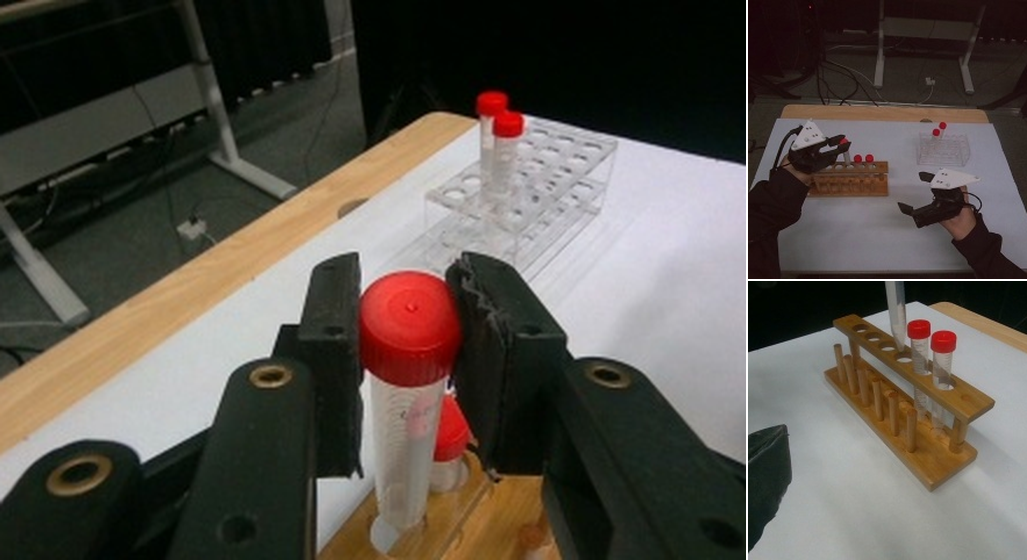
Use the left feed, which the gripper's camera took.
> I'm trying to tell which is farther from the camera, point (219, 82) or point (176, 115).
Point (219, 82)
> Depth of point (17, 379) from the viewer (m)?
0.40 m
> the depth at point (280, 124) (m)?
2.14 m
